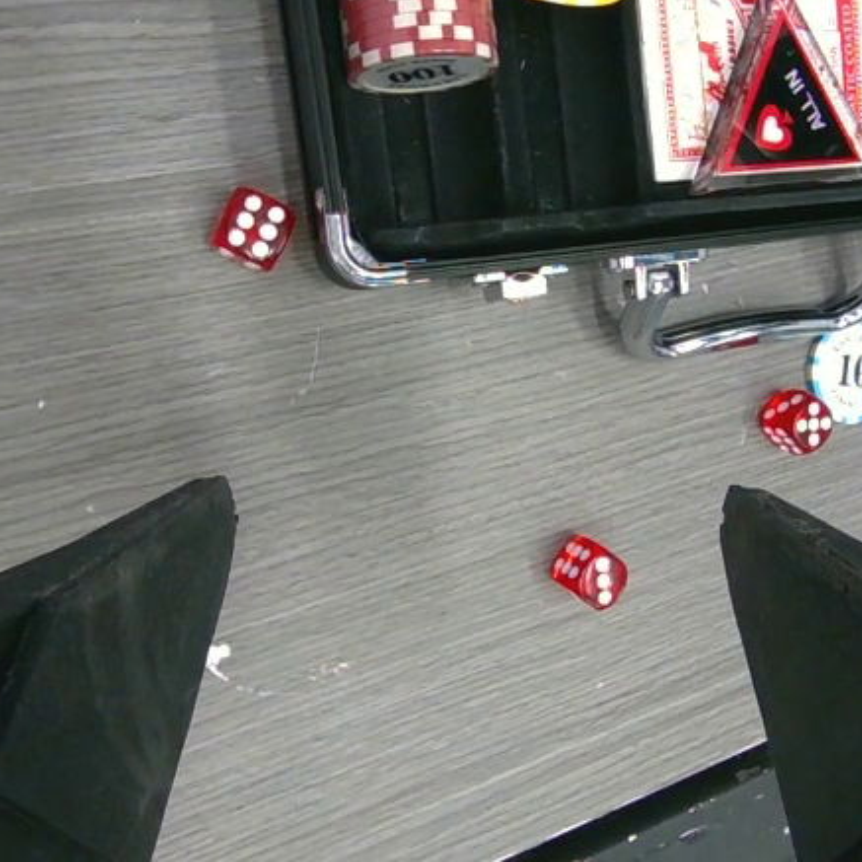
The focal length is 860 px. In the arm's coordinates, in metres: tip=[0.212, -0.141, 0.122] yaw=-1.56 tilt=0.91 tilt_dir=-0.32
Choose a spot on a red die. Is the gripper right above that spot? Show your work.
Red die: pixel (590, 571)
Where the gripper would land: (333, 443)
Gap right in the image: about 0.078 m
Gap up in the image: about -0.042 m
Image right, in the arm's axes = (cos(yaw), sin(yaw)) = (cos(-1.56), sin(-1.56)) = (0.011, -1.000)
Image up, in the arm's axes = (-sin(yaw), cos(yaw)) = (1.000, 0.011)
Move = gap right * image right + gap up * image up = 0.078 * (0.011, -1.000) + (-0.042) * (1.000, 0.011) = (-0.041, -0.078) m
New position = tip + move = (0.212, -0.141) + (-0.041, -0.078) = (0.171, -0.219) m
Distance to move = sqrt((-0.041)^2 + (-0.078)^2) = 0.088 m
Lined up (within 0.02 m)? 0.088 >= 0.02, so no
